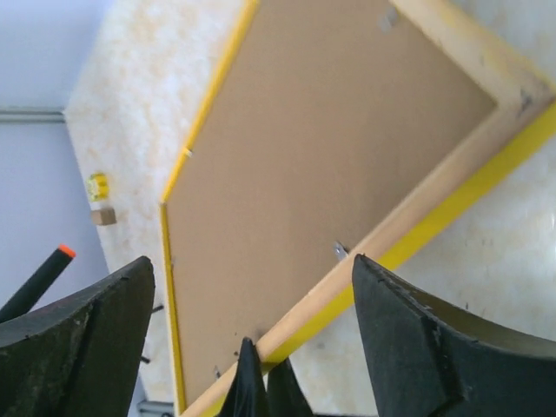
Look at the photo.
**Question:** What depth would a depth sensor at the camera report for pixel (356,336)?
**Answer:** 38.5 centimetres.

**Question:** What's the depth to pixel (373,325)?
**Answer:** 12.2 centimetres.

**Question:** Can you estimate how far pixel (512,195) is from pixel (254,266)?
**Answer:** 20.6 centimetres.

**Question:** Which is nearer to us in this shot, pixel (12,393) or pixel (254,266)?
**Answer:** Pixel (12,393).

**Question:** Pixel (100,215) — depth?
**Answer:** 75.0 centimetres.

